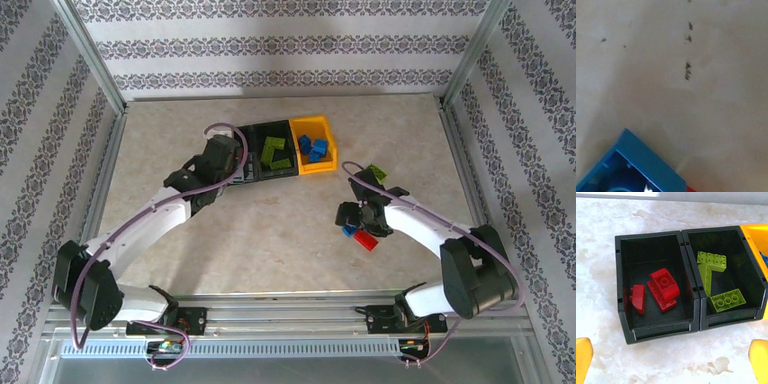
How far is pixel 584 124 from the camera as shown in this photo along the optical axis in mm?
114

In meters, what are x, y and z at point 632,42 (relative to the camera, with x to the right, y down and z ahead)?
(-0.015, -0.020, 0.108)

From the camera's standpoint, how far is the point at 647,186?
0.101 m

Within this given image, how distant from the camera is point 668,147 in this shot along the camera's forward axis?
0.116m

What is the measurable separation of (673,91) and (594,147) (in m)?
0.039

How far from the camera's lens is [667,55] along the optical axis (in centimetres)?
10.9

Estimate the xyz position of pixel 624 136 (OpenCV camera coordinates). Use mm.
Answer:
(-18, 15, 106)

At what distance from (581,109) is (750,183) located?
7.3cm

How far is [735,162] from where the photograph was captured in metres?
0.116

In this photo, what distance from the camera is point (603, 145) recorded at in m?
0.116

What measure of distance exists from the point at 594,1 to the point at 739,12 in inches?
2.07

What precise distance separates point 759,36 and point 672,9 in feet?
0.106

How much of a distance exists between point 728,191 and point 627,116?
5.0cm

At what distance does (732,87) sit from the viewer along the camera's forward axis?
0.111 metres

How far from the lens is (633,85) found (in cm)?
11.1

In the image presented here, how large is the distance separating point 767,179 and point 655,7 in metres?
0.078

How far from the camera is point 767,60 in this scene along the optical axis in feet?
0.357

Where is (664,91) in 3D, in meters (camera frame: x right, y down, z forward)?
(-0.003, -0.002, 0.111)
